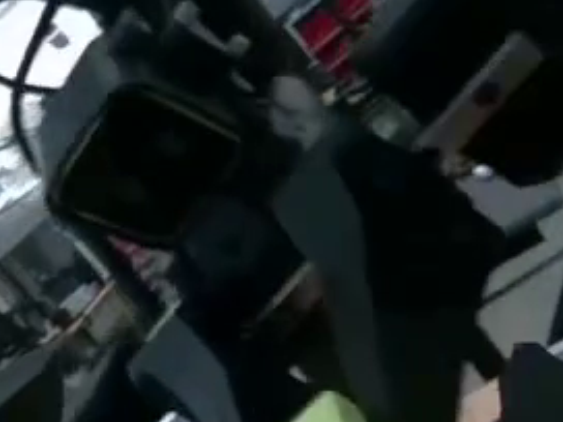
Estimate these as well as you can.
Which one is more in the foreground, point column 344, row 222 or point column 119, row 203?
point column 344, row 222
Estimate depth: point column 5, row 172.
Maybe 4.59 m.
I'm checking: point column 417, row 1 further than 0.2 m from the camera? Answer yes or no.
No.
